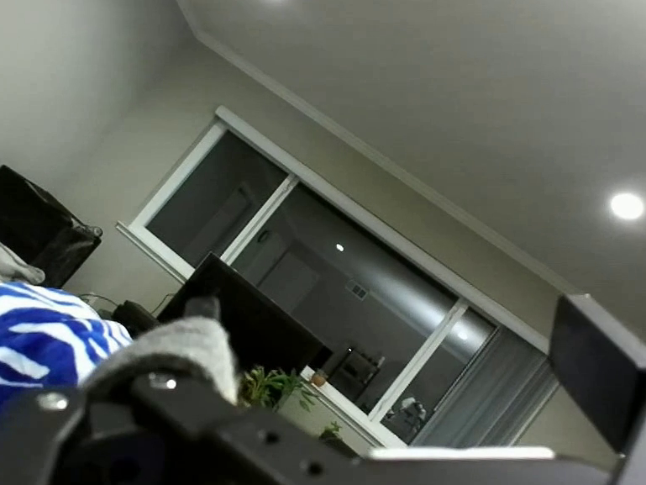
Is point (23, 174) less than 8 meters out from the lens?
yes
Taking depth into account, what's the distance between point (296, 198) and point (23, 174)? Tell me briefly.
~1.93 meters
Depth estimate for point (153, 166), please. Tell me briefly.
Somewhere near 4.59 meters.
Find the distance between point (123, 70) and the camera. Answer in a sentence.
I'd estimate 4.35 meters.
Camera distance of point (175, 65)? Answer in a sentence.
Its depth is about 4.80 meters.
Camera-to-point (107, 133) range? Answer in a sentence.
That's 4.59 meters.
Measure point (107, 133) to point (428, 212), straight line. Answer in a sentence.
It comes to 2.46 meters.
Depth reading at point (428, 212)? Tell me briefly.
Roughly 4.46 meters.
